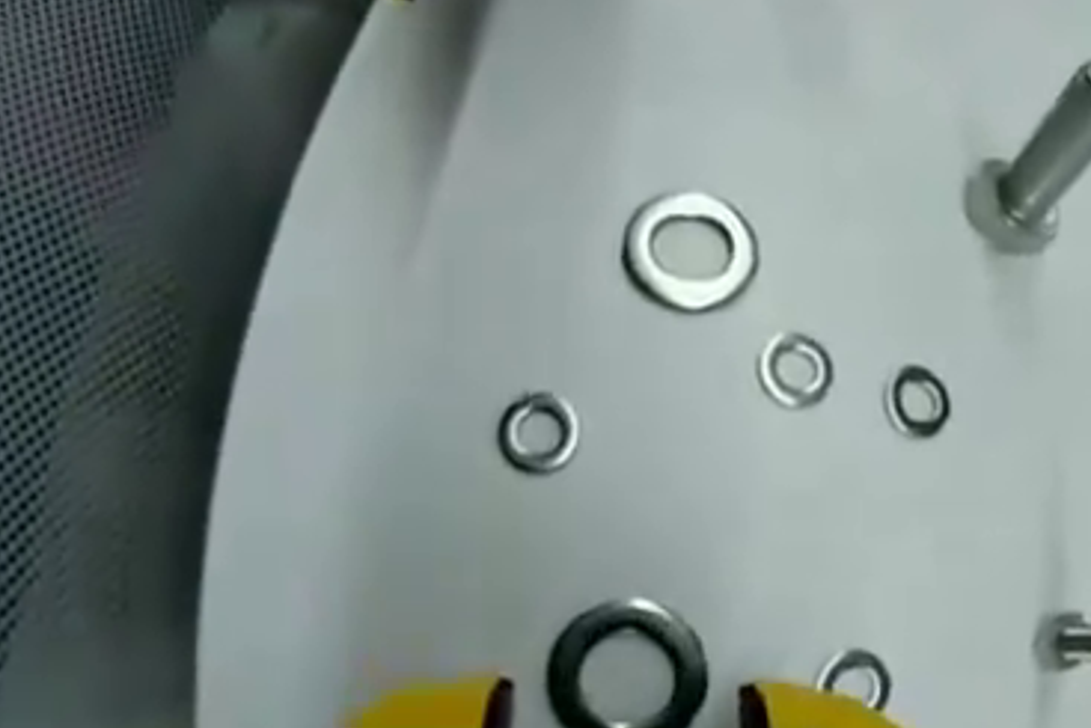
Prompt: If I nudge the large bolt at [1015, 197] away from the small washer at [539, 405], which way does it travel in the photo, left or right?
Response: Right.

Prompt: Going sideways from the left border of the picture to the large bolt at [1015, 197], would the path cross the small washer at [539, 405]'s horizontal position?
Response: Yes.

